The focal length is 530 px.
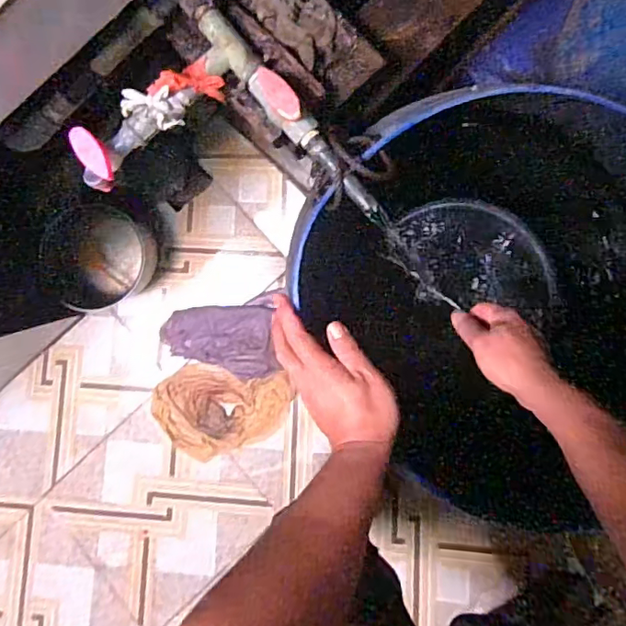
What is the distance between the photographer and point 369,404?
49.5 centimetres

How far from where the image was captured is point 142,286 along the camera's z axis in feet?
4.20

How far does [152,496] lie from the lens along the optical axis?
135.1 cm

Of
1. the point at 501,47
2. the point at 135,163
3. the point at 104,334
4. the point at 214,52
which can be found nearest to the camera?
the point at 214,52

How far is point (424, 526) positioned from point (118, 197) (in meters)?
1.02

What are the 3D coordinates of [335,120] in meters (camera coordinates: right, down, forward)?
(0.025, -0.215, 0.546)

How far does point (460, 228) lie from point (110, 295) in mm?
846

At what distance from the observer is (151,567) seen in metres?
1.36

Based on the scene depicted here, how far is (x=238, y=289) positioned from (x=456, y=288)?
0.62 metres

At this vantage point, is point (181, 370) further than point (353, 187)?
Yes

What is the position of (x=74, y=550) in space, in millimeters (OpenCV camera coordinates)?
(-557, 520, 1376)

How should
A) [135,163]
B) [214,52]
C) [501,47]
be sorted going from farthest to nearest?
[135,163] > [501,47] > [214,52]

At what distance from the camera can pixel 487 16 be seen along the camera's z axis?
33.42 inches

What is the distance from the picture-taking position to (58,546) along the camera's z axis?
1.38 meters

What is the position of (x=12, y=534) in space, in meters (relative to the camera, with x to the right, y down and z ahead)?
(-0.716, 0.494, 1.392)

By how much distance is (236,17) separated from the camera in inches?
19.73

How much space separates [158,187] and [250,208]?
227mm

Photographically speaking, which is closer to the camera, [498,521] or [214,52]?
[214,52]

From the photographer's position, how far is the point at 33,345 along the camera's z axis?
53.22 inches

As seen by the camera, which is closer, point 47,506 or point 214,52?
point 214,52

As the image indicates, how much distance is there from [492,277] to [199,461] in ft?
2.79

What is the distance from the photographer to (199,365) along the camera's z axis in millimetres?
1309

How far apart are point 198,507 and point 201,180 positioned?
0.77 m
